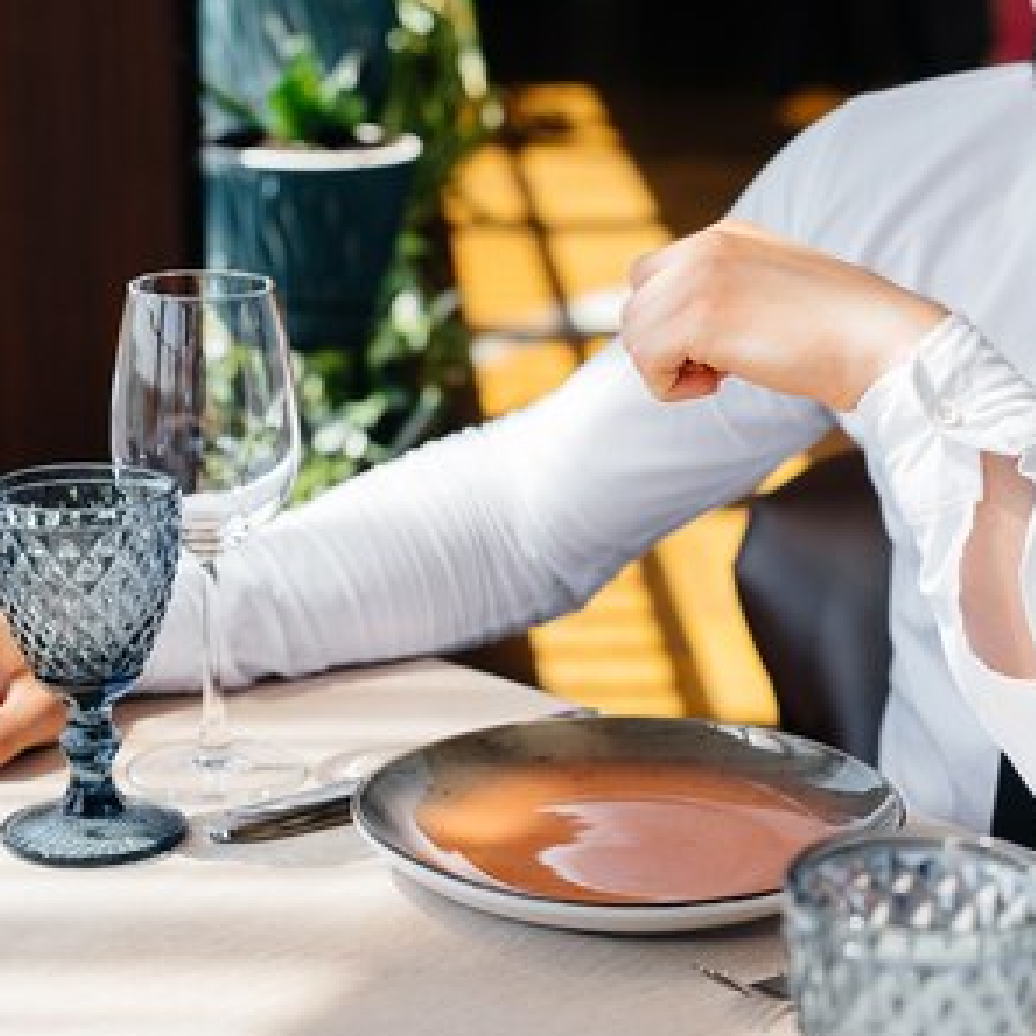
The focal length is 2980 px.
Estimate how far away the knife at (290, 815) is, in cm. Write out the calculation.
Edges: (204, 836), (355, 794)
Actual size across the view ≈ 7.7 cm
Size in the image = √((355 - 204)² + (836 - 794)²) = 157 px
Depth = focal length × actual size / size in the image = 2980 × 7.7 / 157 = 146.2 cm
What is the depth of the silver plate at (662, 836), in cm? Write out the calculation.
Edges: (352, 822), (902, 822)
Actual size across the view ≈ 26.9 cm
Size in the image = 902 - 352 = 550 px
Depth = focal length × actual size / size in the image = 2980 × 26.9 / 550 = 145.7 cm
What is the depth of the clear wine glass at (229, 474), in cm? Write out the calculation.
Edges: (202, 268), (216, 807)
Actual size across the view ≈ 26.8 cm
Size in the image = √((216 - 202)² + (807 - 268)²) = 539 px
Depth = focal length × actual size / size in the image = 2980 × 26.8 / 539 = 148.2 cm
